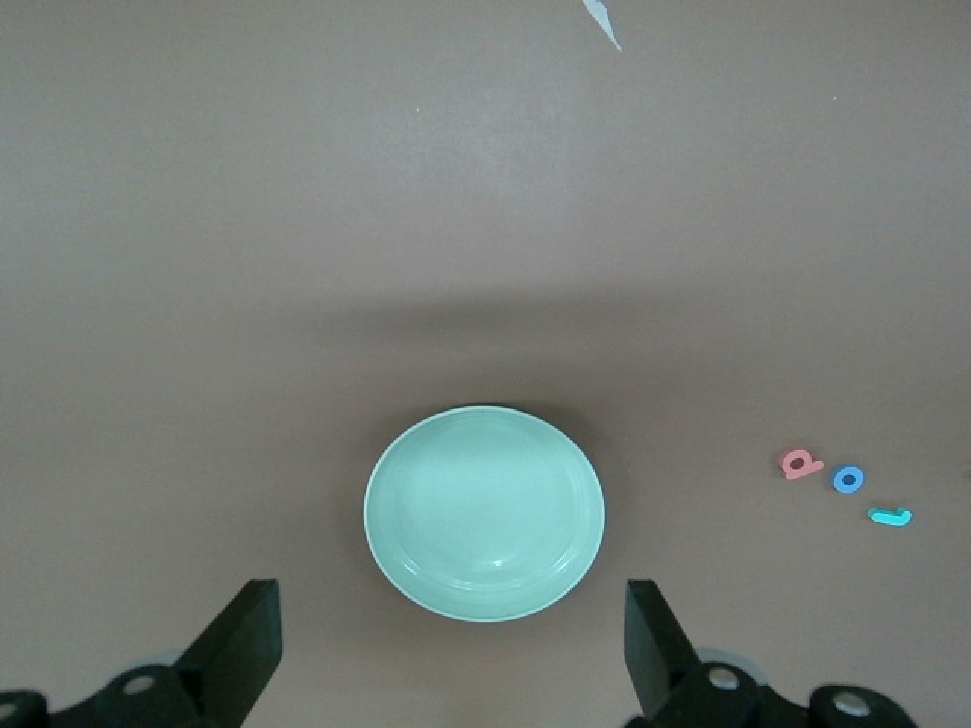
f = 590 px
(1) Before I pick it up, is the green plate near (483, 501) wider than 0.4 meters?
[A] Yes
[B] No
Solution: [B]
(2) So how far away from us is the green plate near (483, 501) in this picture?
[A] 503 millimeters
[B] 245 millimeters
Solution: [A]
